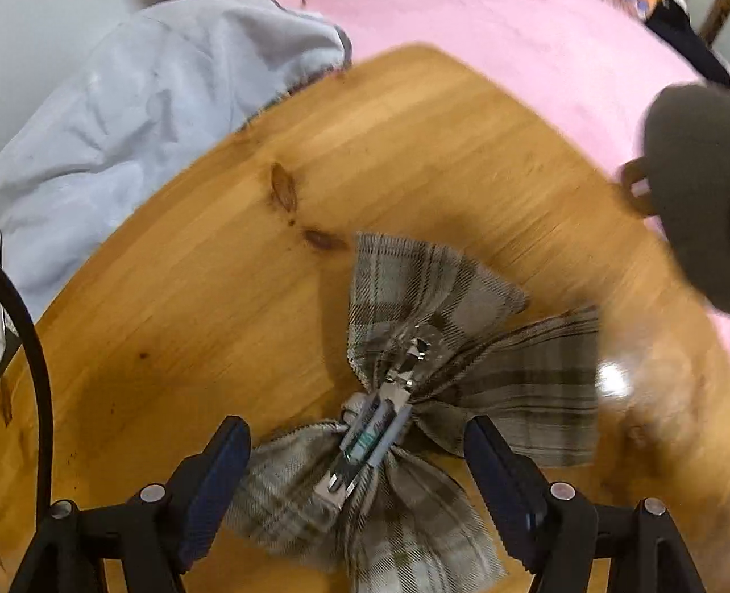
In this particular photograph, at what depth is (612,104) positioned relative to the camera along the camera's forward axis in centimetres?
38.6

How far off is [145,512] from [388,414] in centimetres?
9.2

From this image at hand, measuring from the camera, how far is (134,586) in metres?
0.04

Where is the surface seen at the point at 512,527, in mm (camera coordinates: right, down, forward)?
(38, 57, 69)

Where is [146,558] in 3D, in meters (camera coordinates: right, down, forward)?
(-0.045, 0.053, 0.047)

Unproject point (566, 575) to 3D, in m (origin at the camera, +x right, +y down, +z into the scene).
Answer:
(0.040, 0.052, 0.043)

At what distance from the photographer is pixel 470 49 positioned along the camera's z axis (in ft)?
1.37

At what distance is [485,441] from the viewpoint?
0.09 metres

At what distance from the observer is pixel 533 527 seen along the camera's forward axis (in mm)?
62

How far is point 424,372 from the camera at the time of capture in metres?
0.14

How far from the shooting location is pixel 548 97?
1.268ft

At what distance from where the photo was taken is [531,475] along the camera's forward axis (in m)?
0.08

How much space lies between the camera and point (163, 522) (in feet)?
0.20

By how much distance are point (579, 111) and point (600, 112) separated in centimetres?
4.4
